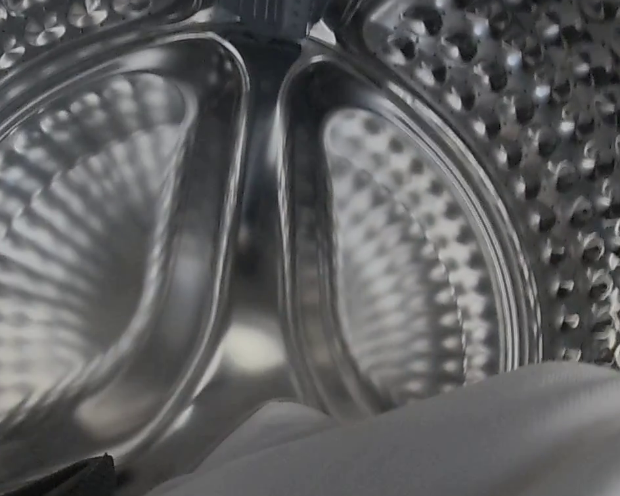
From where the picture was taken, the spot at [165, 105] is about one hundred seventy-eight millimetres away.
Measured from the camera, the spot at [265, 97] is one hundred ninety-four millimetres away.
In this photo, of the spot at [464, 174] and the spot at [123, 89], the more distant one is the spot at [464, 174].
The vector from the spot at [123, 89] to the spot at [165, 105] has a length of twenty-seven millimetres.
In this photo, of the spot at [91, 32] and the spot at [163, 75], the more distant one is the spot at [163, 75].
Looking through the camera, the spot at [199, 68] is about one hundred eighty-four millimetres away.
